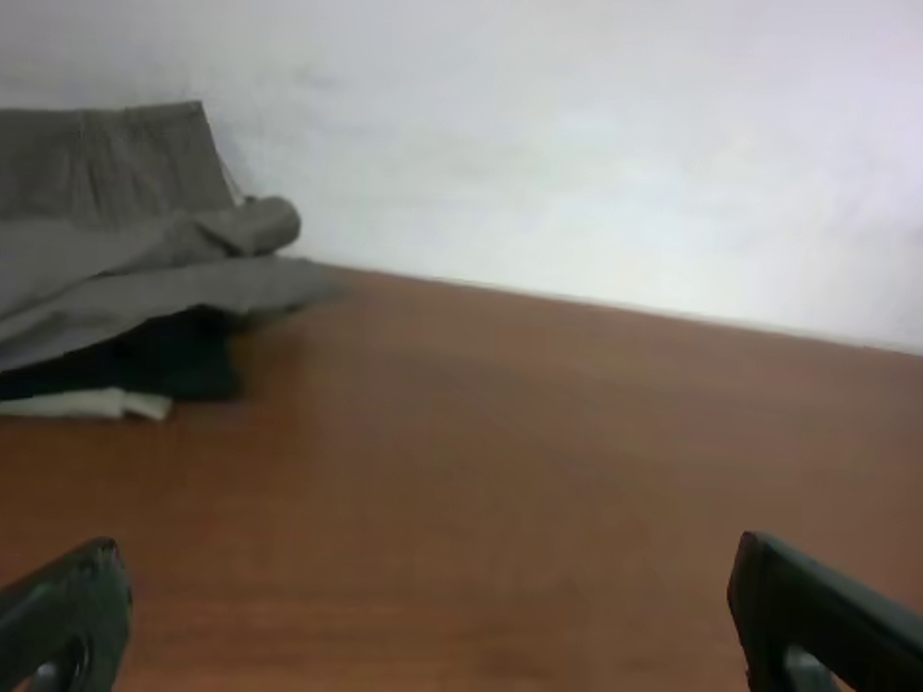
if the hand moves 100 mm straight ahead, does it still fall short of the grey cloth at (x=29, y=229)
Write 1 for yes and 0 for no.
1
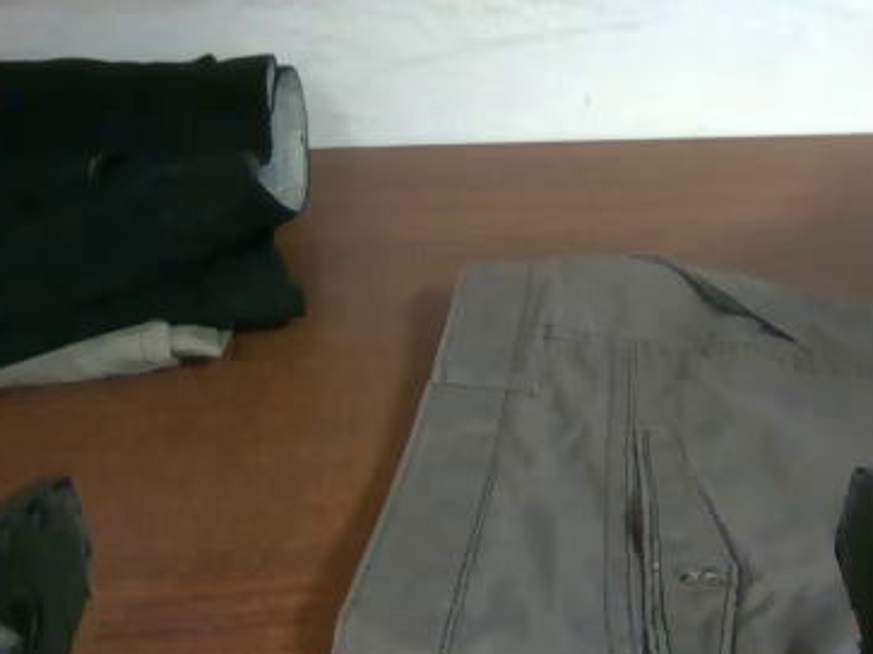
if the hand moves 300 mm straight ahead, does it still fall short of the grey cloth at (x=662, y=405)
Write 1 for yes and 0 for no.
0
